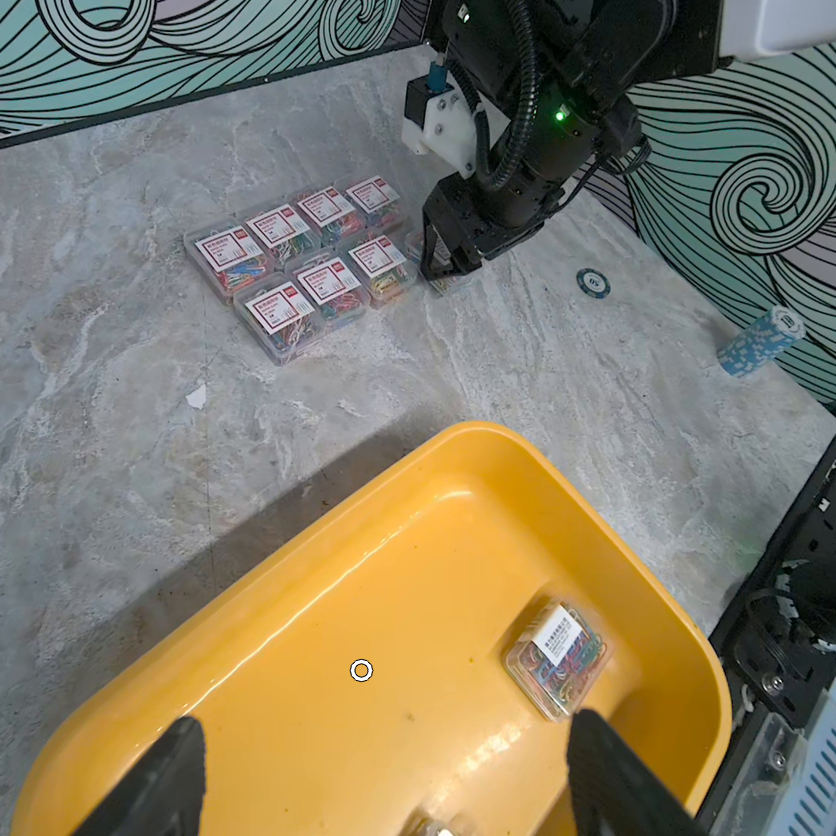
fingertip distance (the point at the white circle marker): 254mm
